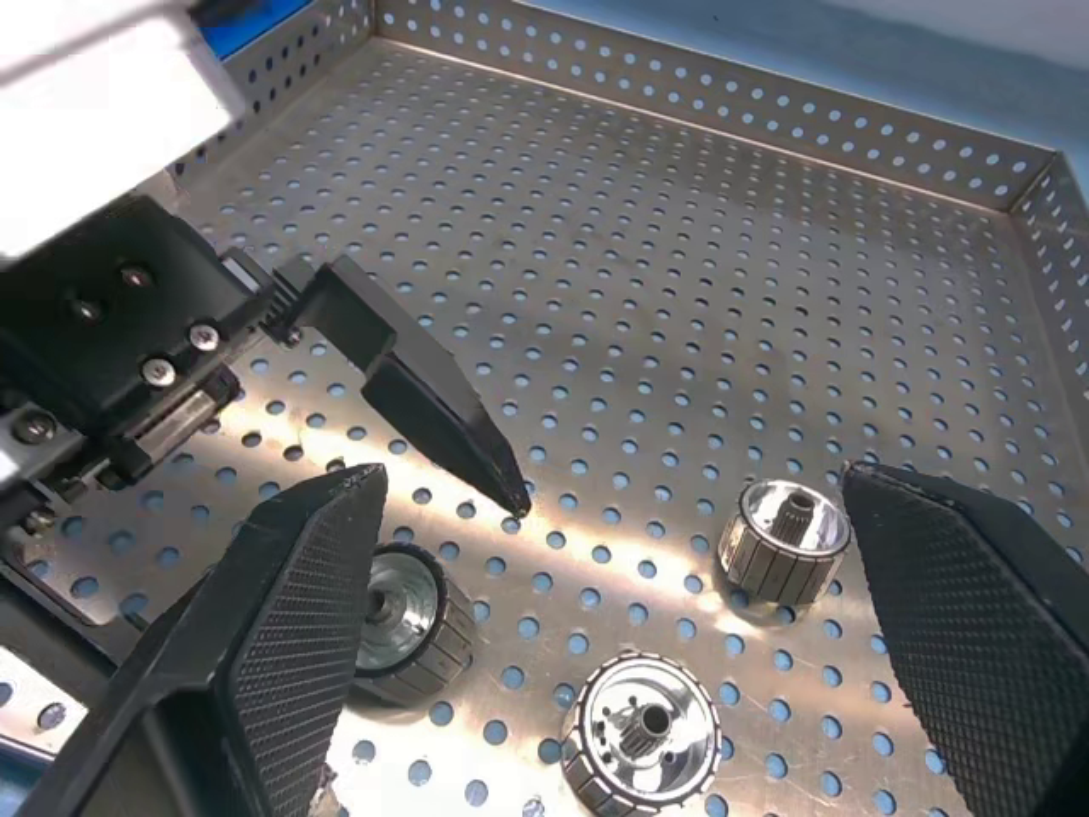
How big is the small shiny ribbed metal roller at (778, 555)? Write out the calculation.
Actual size ≈ 4.2 cm
Edges: (759, 596), (809, 489)
Apparent size = √((809 − 759)² + (596 − 489)²) = 118 px
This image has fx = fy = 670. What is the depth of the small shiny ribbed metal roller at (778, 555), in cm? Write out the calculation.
Distance from the camera = focal length × actual size / apparent size = 670 × 4.2 / 118 = 23.8 cm
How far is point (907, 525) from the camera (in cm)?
8.7
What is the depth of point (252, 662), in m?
0.06
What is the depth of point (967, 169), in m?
0.44
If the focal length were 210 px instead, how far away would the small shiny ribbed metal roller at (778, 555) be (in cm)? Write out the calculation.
Distance from the camera = focal length × actual size / apparent size = 210 × 4.2 / 118 = 7.5 cm
